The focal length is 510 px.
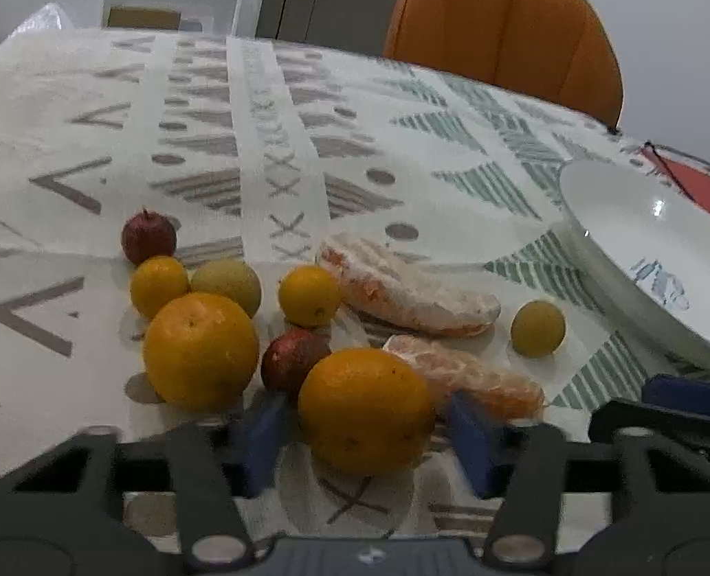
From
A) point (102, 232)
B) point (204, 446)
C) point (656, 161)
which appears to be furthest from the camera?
point (656, 161)

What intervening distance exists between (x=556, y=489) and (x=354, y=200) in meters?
0.227

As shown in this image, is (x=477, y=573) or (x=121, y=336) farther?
(x=121, y=336)

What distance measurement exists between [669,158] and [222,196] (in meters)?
0.640

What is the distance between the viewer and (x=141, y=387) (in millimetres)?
166

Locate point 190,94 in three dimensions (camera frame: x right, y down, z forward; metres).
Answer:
(-0.122, -0.142, 0.344)

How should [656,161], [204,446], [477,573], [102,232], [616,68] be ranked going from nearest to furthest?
[477,573] → [204,446] → [102,232] → [656,161] → [616,68]

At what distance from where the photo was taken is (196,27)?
1.460 meters

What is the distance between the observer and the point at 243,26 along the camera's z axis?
150.7 centimetres

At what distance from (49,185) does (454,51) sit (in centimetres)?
67.6

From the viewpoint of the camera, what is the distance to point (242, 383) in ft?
0.527

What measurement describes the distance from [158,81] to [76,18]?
1.470 meters

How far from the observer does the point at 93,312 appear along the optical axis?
7.27 inches

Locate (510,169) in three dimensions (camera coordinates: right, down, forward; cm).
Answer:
(11.9, -9.1, 37.3)

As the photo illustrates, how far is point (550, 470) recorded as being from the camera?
0.081m

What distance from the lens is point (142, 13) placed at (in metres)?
1.367

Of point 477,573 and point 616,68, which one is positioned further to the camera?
point 616,68

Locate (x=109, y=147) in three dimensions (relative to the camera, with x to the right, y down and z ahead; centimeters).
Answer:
(-14.0, -7.9, 26.0)

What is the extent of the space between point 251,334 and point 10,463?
9.3 cm

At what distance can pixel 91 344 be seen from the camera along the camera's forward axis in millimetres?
173

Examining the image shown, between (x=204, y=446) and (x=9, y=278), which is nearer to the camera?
(x=204, y=446)

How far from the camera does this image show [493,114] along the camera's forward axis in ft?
1.483

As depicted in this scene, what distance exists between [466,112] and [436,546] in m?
0.435
